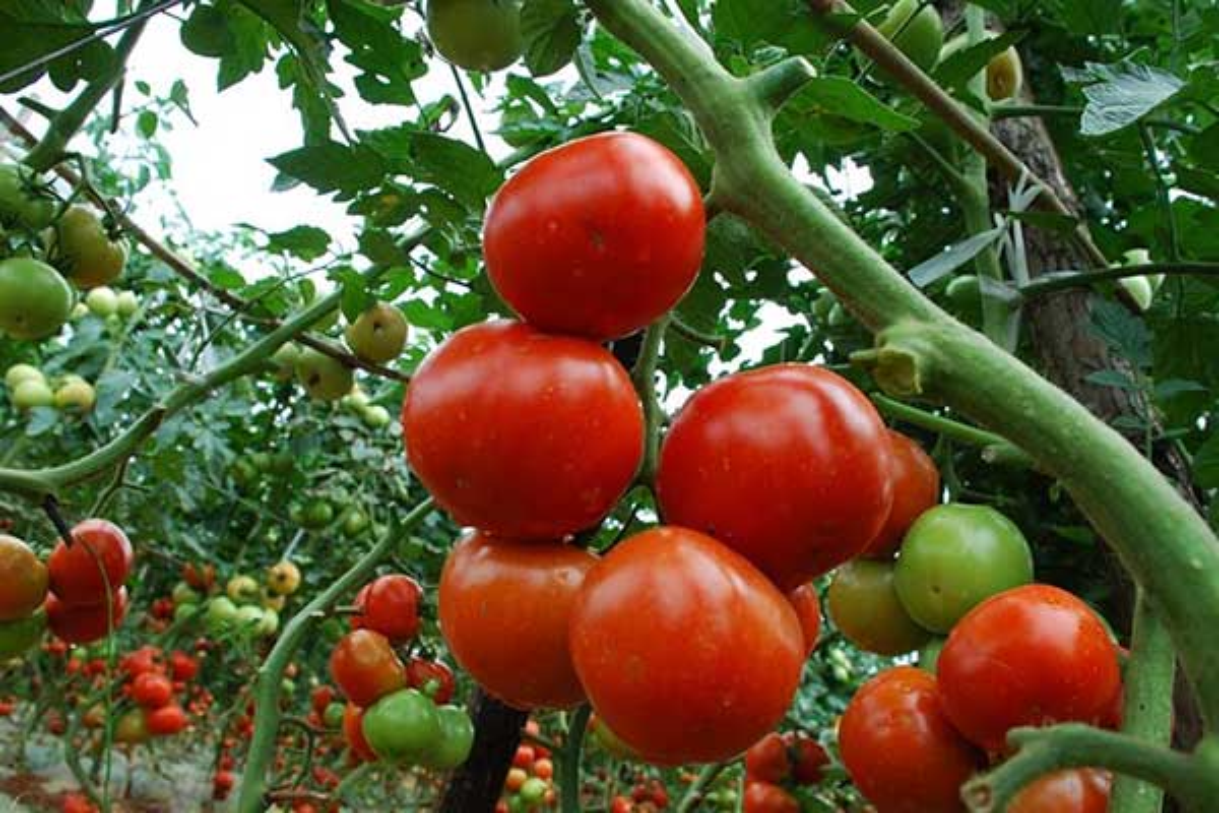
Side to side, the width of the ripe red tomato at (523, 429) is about 74 mm.
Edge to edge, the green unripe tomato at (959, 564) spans 57 mm.
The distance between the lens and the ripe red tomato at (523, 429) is 476 mm.
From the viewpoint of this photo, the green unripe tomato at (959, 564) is 640 mm away.
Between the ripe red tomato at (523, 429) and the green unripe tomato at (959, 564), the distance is 244 mm.
